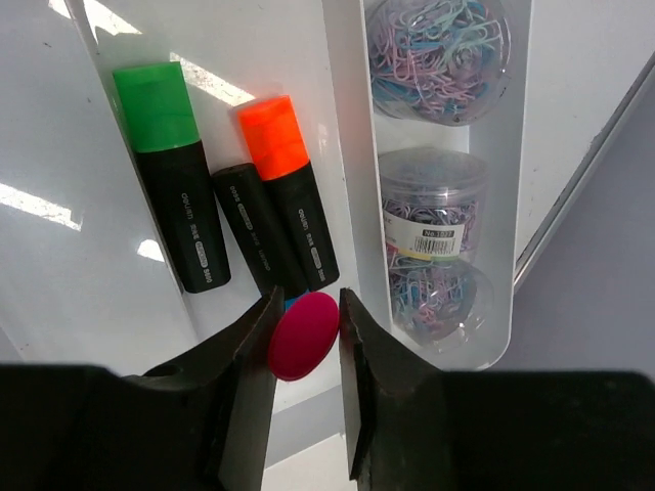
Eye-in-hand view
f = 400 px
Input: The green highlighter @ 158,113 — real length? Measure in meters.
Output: About 0.101m.
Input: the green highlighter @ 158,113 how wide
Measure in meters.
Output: About 0.027m.
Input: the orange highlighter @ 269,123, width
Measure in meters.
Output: About 0.023m.
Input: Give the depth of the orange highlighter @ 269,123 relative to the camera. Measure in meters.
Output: About 0.180m.
